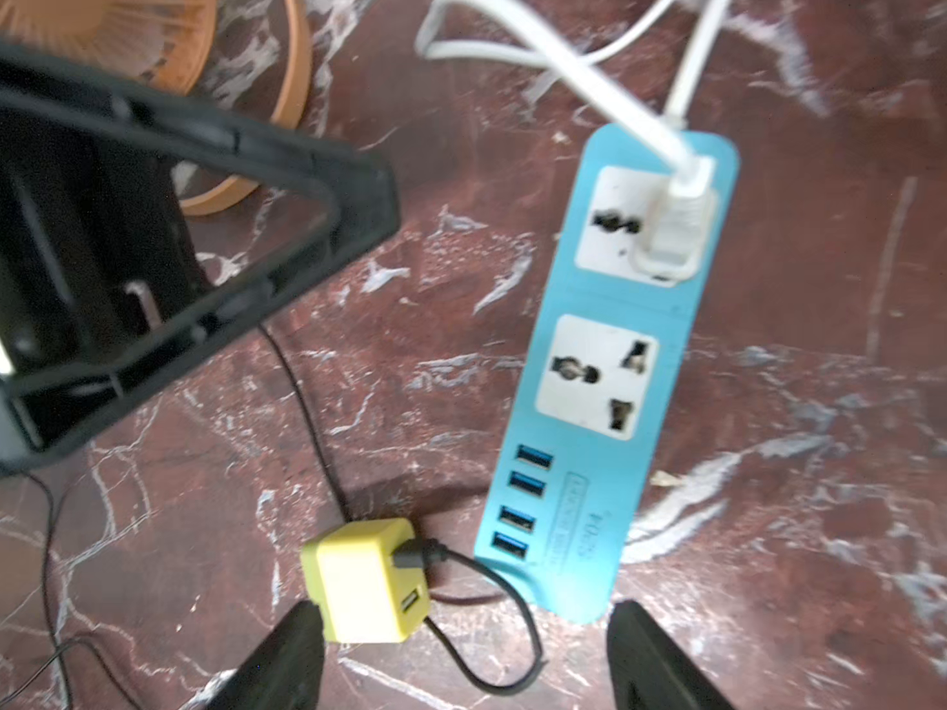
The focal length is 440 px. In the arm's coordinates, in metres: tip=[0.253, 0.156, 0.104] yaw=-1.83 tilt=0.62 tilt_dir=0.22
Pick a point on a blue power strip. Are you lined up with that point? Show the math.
Blue power strip: at (570, 473)
Spot straight below the gripper: (522, 542)
Error right in the image ≈ 0.018 m
Error up in the image ≈ 0.023 m
Image right, in the arm's axes = (cos(yaw), sin(yaw)) = (cos(-1.83), sin(-1.83)) = (-0.256, -0.967)
Image up, in the arm's axes = (-sin(yaw), cos(yaw)) = (0.967, -0.256)
Move = error right × image right + error up × image up = 0.018 × (-0.256, -0.967) + 0.023 × (0.967, -0.256) = (0.018, -0.023) m
New position = tip + move = (0.253, 0.156) + (0.018, -0.023) = (0.271, 0.133) m
Length of the move = √(0.018² + (-0.023)²) = 0.029 m
Lined up (within 0.02 m)? 0.029 ≥ 0.02, so no
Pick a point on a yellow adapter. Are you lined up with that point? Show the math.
Yellow adapter: at (372, 599)
Spot straight below the gripper: (522, 542)
Error right in the image ≈ -0.059 m
Error up in the image ≈ -0.026 m
Image right, in the arm's axes = (cos(yaw), sin(yaw)) = (cos(-1.83), sin(-1.83)) = (-0.256, -0.967)
Image up, in the arm's axes = (-sin(yaw), cos(yaw)) = (0.967, -0.256)
Move = error right × image right + error up × image up = -0.059 × (-0.256, -0.967) + (-0.026) × (0.967, -0.256) = (-0.010, 0.064) m
New position = tip + move = (0.253, 0.156) + (-0.010, 0.064) = (0.243, 0.220) m
Length of the move = √((-0.010)² + 0.064²) = 0.065 m
Lined up (within 0.02 m)? 0.065 ≥ 0.02, so no
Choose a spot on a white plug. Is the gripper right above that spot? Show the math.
White plug: at (669, 250)
Spot straight below the gripper: (522, 542)
Error right in the image ≈ 0.049 m
Error up in the image ≈ 0.091 m
Image right, in the arm's axes = (cos(yaw), sin(yaw)) = (cos(-1.83), sin(-1.83)) = (-0.256, -0.967)
Image up, in the arm's axes = (-sin(yaw), cos(yaw)) = (0.967, -0.256)
Move = error right × image right + error up × image up = 0.049 × (-0.256, -0.967) + 0.091 × (0.967, -0.256) = (0.075, -0.071) m
New position = tip + move = (0.253, 0.156) + (0.075, -0.071) = (0.328, 0.085) m
Length of the move = √(0.075² + (-0.071)²) = 0.103 m
Lined up (within 0.02 m)? 0.103 ≥ 0.02, so no
